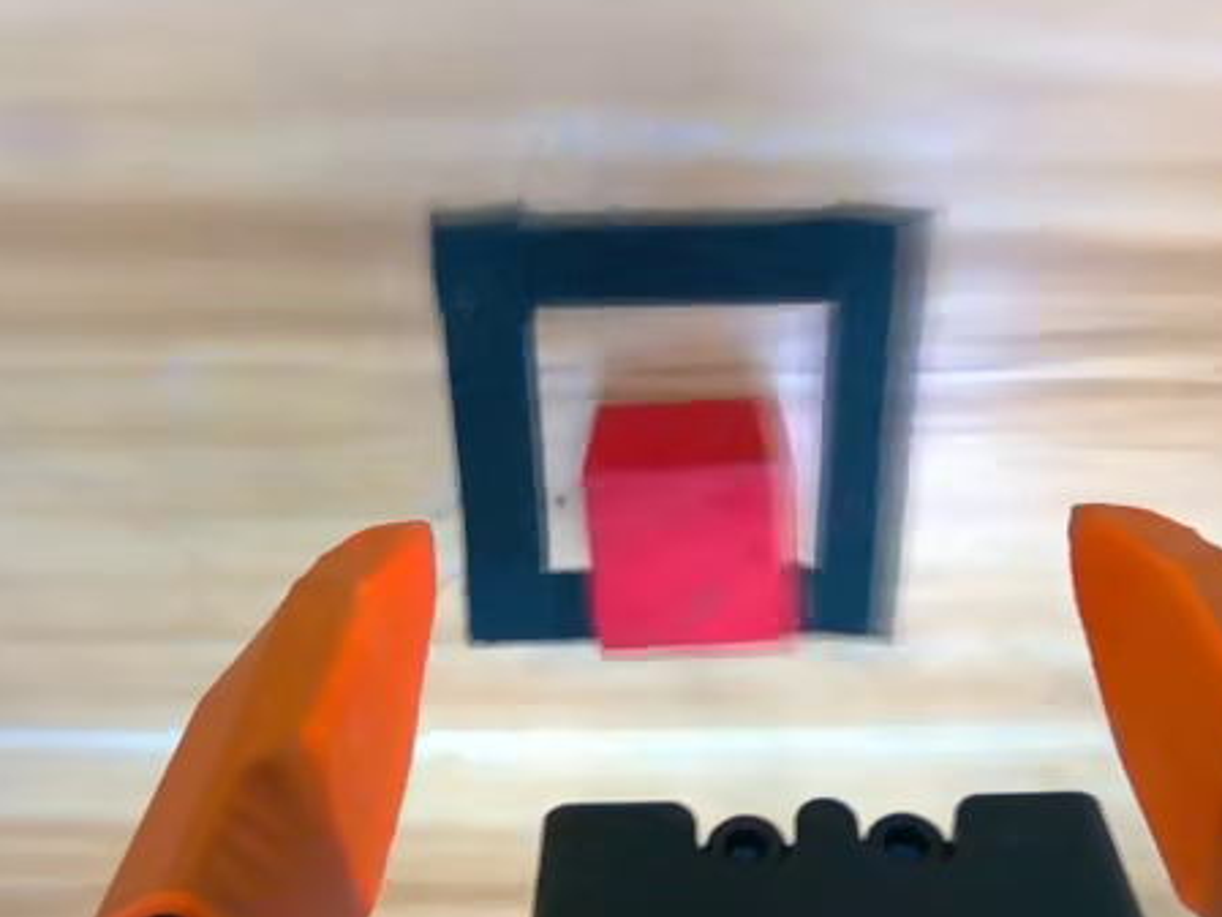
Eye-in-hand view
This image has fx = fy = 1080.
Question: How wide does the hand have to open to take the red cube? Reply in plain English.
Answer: The physical width of the red cube comes out to 0.038 m.

